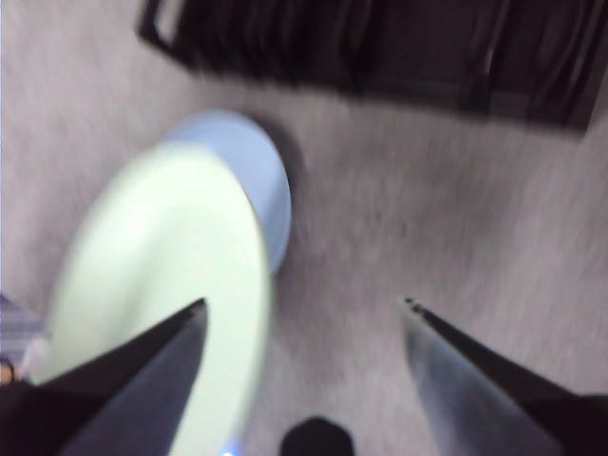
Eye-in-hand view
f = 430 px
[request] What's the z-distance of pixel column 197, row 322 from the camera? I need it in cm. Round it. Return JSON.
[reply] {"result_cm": 11}
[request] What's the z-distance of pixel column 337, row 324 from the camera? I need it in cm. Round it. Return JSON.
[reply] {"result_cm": 38}
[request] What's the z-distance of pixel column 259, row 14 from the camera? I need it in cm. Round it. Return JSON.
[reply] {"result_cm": 40}
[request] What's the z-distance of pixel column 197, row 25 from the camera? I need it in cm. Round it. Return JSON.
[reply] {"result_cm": 43}
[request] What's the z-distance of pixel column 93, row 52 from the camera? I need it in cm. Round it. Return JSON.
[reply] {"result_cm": 57}
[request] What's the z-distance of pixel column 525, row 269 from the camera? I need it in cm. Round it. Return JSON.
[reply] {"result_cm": 32}
